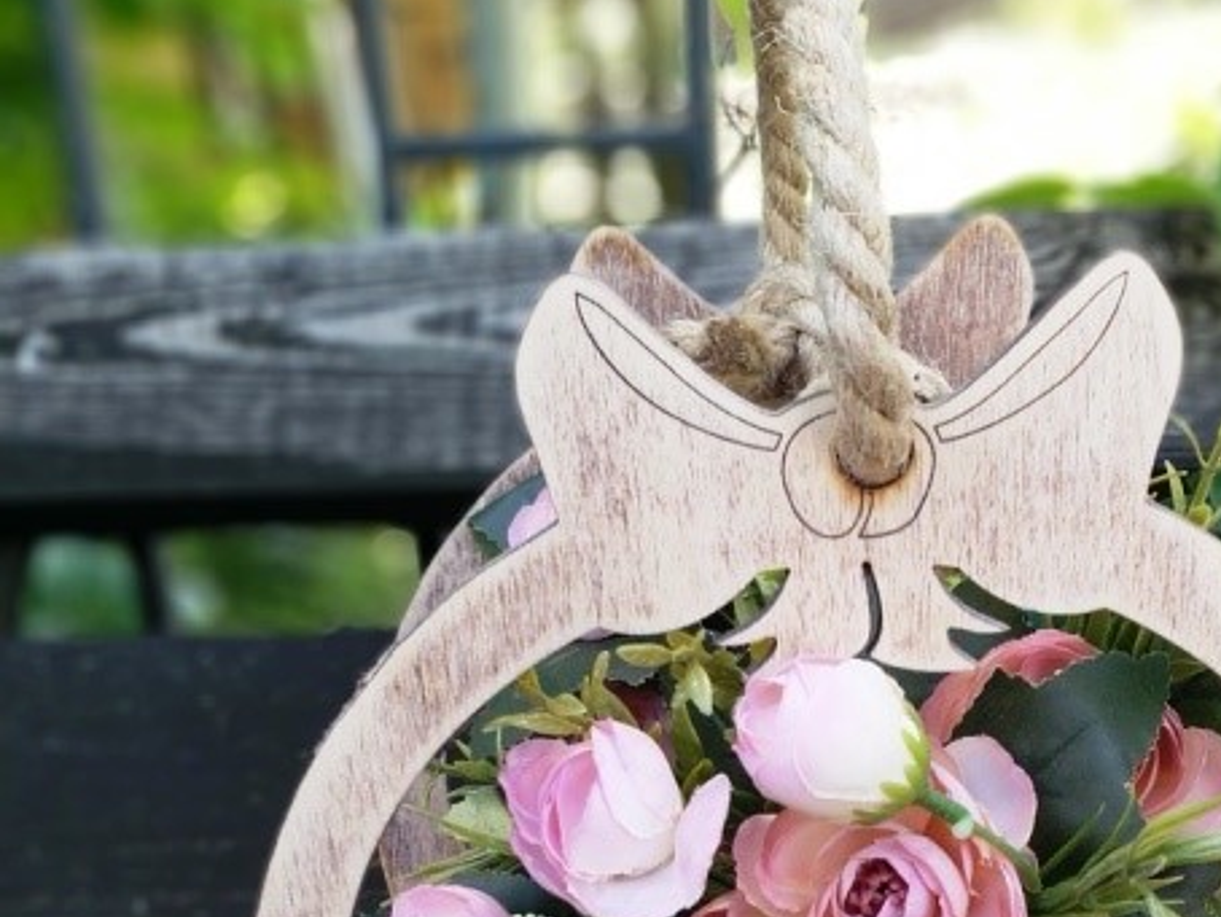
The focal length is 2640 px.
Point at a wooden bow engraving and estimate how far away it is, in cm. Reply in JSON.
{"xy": [797, 490], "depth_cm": 42.6}
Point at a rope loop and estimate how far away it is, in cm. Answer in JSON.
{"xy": [818, 205], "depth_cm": 42.0}
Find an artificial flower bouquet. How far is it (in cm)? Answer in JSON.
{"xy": [810, 912], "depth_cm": 43.0}
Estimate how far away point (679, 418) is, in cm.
42.4
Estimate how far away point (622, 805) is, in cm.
43.1
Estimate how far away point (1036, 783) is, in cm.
45.5
